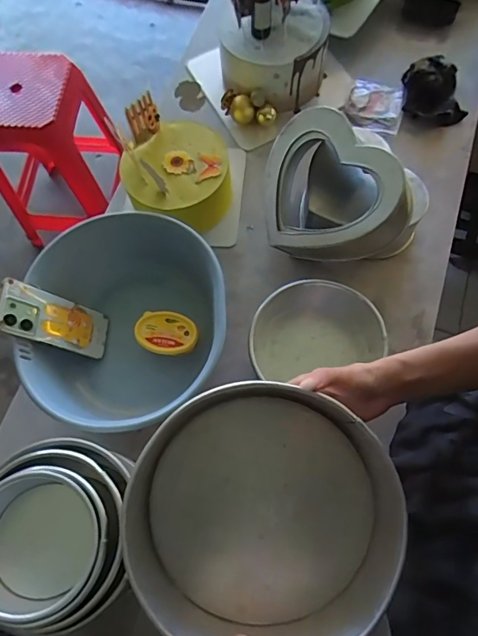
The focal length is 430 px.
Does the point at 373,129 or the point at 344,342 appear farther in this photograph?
the point at 373,129

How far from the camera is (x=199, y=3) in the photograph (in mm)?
1970

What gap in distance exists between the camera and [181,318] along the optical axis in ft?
2.115

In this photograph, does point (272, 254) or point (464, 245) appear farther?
point (464, 245)

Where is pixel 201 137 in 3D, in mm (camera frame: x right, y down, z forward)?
(-61, -292, 724)

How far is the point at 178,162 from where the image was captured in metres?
0.713

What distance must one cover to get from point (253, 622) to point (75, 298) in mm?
504

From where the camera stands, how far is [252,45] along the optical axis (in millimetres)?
770

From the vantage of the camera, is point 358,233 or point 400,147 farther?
point 400,147

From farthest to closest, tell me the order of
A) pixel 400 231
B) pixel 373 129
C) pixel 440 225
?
pixel 373 129
pixel 440 225
pixel 400 231

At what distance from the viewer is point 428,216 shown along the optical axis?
2.454 ft

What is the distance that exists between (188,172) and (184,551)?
561mm

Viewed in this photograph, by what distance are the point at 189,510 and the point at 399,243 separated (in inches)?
21.11

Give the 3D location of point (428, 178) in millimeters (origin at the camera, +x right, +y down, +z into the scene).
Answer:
(331, -242, 766)

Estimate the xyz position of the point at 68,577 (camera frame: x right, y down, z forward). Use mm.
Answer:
(-206, 315, 497)

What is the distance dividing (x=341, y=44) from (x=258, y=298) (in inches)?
21.27

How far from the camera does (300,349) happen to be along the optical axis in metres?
0.676

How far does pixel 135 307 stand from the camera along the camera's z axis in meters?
0.700

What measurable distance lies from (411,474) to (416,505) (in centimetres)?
3.2

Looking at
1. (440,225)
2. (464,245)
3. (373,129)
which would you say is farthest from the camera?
(464,245)

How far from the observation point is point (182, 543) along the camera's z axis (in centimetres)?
35.8

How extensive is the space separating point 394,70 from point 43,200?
129.8 centimetres

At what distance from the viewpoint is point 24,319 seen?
1.922 feet
